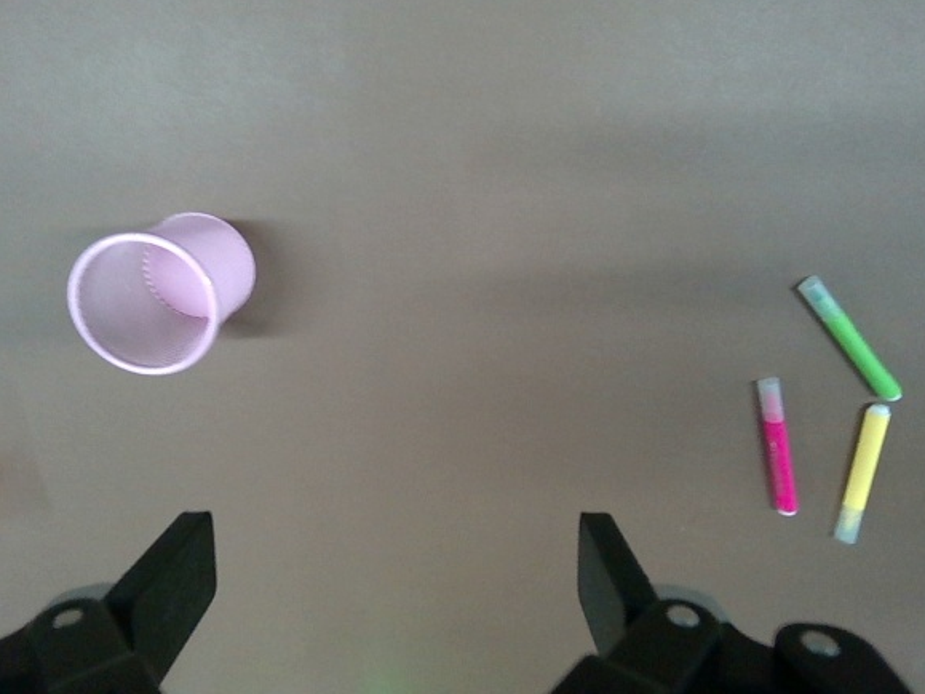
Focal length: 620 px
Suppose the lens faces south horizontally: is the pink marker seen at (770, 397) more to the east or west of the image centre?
west
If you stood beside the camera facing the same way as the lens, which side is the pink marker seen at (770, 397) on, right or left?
right
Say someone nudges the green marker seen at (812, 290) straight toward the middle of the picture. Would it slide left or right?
left
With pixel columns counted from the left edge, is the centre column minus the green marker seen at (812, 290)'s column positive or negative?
negative
